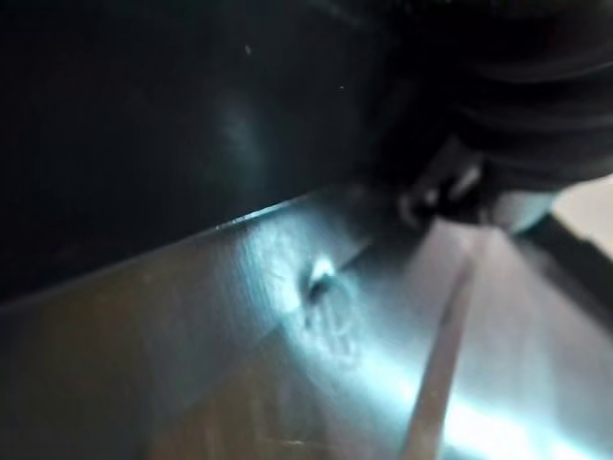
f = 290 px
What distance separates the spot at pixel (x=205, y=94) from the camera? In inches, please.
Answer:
3 inches
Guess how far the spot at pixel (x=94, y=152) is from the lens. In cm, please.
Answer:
4 centimetres
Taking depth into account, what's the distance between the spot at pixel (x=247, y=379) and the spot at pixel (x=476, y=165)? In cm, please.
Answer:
8 centimetres
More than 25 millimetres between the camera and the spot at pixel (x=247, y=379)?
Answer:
Yep
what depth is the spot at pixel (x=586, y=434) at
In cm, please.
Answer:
6 centimetres
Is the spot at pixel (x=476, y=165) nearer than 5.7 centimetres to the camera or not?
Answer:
Nope
